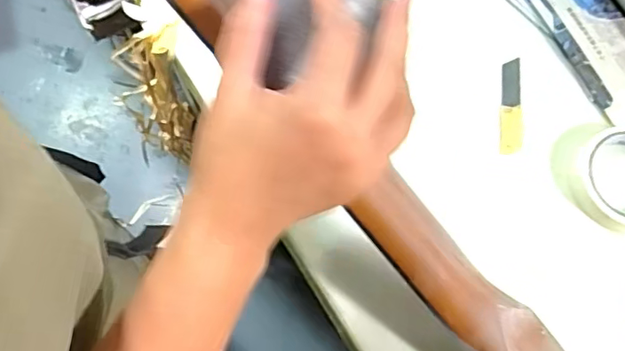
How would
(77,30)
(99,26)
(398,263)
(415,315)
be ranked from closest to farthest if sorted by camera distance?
(398,263) → (415,315) → (99,26) → (77,30)

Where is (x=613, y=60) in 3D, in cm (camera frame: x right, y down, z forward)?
(28.2, -10.8, 50.9)

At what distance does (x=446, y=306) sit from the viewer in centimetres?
35.0

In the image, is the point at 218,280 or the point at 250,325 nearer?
the point at 218,280

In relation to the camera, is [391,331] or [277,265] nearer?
[391,331]

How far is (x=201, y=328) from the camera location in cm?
24.6

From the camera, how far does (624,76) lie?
0.508m

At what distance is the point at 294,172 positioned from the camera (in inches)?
9.24

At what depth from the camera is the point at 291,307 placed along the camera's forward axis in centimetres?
119.1

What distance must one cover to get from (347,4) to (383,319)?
279mm

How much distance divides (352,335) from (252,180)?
25.4 cm

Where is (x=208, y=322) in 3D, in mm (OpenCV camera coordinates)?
(-48, 67, 248)

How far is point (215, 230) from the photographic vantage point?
24.0cm

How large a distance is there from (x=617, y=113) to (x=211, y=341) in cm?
43.7

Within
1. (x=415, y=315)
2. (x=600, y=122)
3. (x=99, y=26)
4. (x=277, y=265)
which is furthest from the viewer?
(x=277, y=265)

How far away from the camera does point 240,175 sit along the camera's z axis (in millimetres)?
233

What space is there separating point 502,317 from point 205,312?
0.217 metres

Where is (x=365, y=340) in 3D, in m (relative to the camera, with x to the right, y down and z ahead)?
(0.043, 0.134, 0.440)

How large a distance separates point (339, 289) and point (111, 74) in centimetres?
103.6

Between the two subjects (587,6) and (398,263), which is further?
(587,6)

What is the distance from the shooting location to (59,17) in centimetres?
137.6

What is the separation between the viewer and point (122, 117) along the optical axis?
1.289 m

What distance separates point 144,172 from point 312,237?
0.913m
